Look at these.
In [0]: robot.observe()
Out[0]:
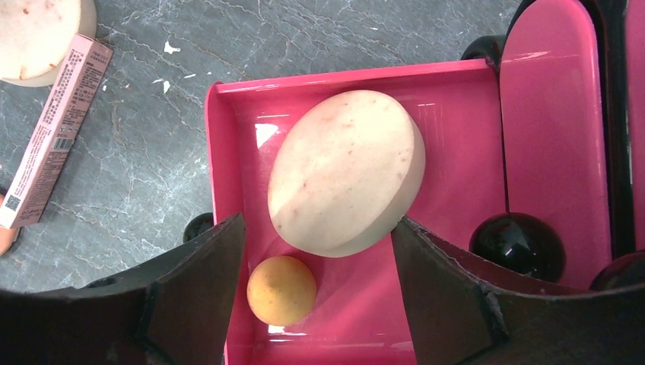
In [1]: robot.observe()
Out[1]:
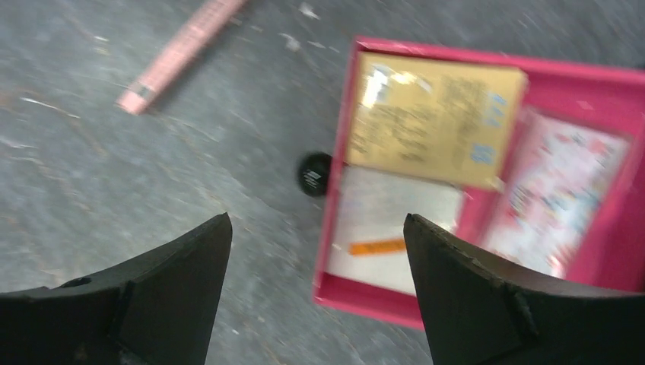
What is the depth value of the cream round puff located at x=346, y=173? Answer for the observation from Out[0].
15.0 cm.
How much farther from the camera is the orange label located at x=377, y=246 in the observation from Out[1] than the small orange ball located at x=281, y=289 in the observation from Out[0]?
5.4 cm.
